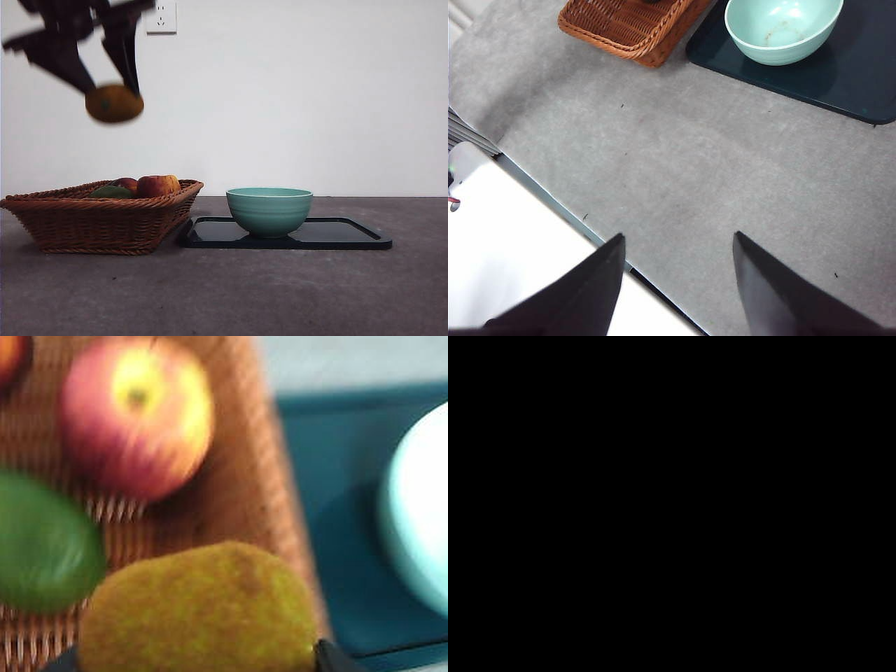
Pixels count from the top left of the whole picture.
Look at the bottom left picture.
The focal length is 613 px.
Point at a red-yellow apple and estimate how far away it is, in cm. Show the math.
Pixel: (138, 416)
Endpoints: (63, 418), (214, 418)
Apparent span = 214 - 63 = 151 px
Actual span ~ 6.6 cm
Depth = focal length * actual span / apparent span = 613 * 6.6 / 151 = 26.8 cm
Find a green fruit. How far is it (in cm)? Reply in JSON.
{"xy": [10, 537], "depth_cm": 24.5}
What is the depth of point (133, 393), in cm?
26.3
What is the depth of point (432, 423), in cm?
32.2
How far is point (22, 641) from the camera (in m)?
0.278
